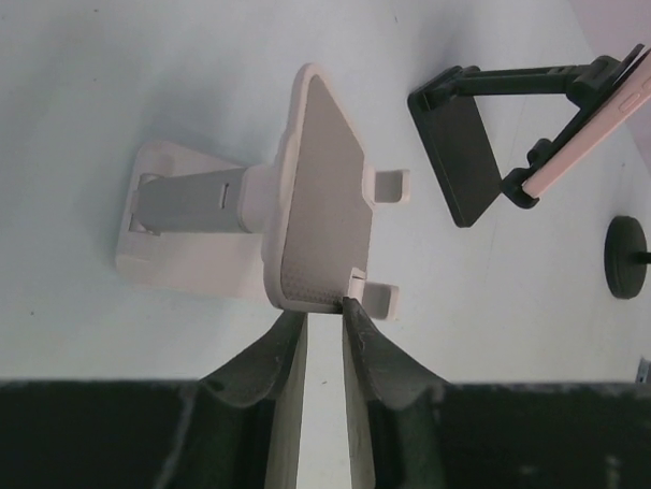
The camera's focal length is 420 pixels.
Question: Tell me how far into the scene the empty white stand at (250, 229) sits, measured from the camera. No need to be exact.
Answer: 13 centimetres.

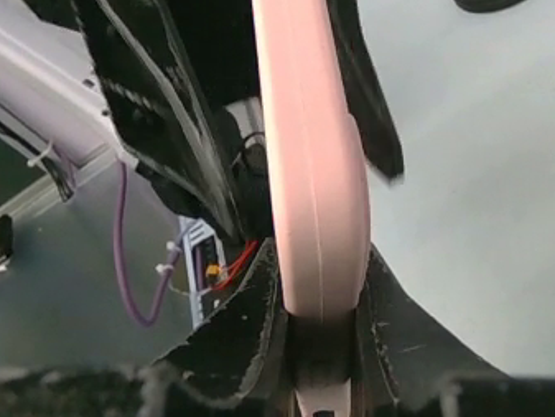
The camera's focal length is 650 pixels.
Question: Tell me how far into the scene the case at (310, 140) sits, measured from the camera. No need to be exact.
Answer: 9 centimetres.

